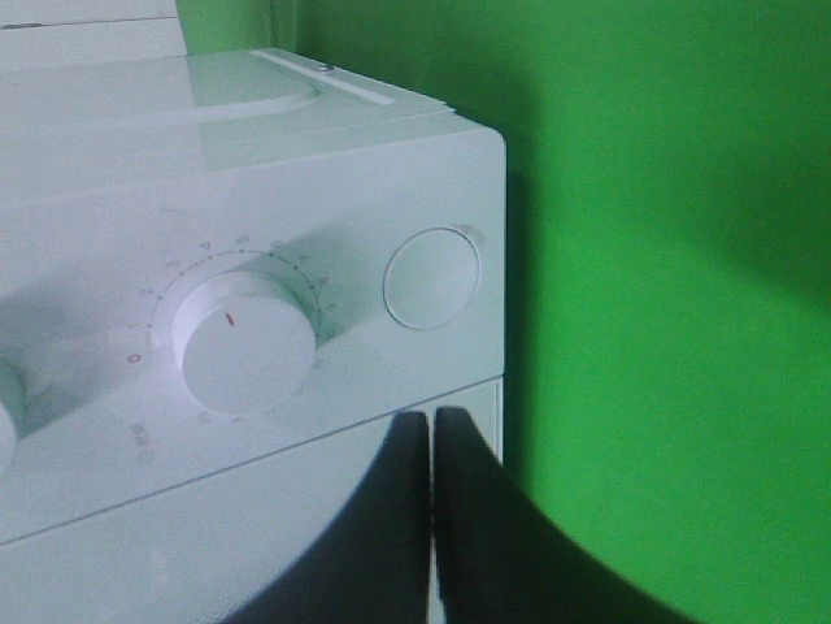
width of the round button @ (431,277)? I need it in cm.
3.6 cm.
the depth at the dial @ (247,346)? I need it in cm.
17.6 cm.
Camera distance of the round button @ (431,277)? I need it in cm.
21.2 cm.
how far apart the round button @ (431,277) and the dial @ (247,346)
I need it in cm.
6.5 cm.
